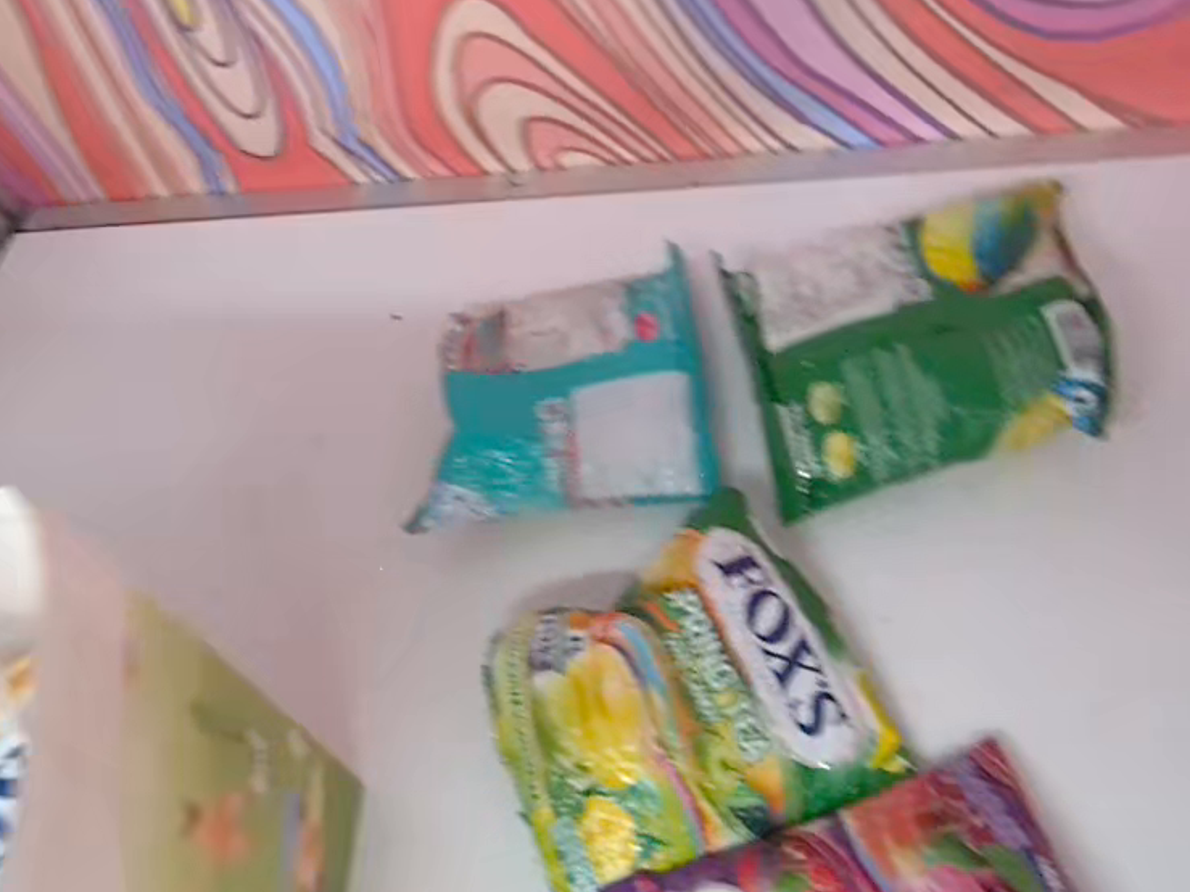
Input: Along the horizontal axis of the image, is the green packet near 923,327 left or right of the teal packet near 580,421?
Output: right
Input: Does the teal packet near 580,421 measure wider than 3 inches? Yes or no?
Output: yes
